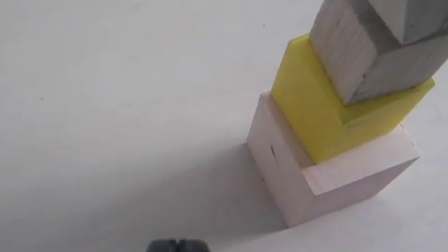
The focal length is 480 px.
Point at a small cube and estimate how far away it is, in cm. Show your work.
Position in the image: (367, 65)
Edges: (315, 22), (436, 72)
Size in pixels = sqrt((436 - 315)^2 + (72 - 22)^2) = 131 px
Real size: about 6.9 cm
Depth = focal length * real size / size in pixels = 480 * 6.9 / 131 = 25.3 cm
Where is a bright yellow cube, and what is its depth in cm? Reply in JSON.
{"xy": [330, 127], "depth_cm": 27.7}
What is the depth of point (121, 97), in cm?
42.9
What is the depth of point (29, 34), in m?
0.46
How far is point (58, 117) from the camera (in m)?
0.42
